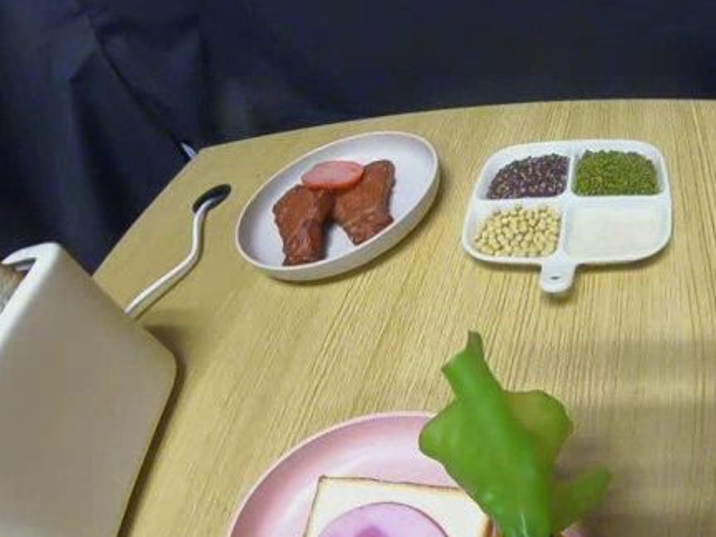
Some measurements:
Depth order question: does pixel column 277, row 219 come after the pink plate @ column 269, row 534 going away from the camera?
yes
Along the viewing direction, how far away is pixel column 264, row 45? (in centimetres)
80.6
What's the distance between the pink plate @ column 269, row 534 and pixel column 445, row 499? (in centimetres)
11.2
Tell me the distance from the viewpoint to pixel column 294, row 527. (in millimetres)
281
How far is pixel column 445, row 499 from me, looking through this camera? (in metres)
0.249
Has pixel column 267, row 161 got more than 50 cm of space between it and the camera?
yes
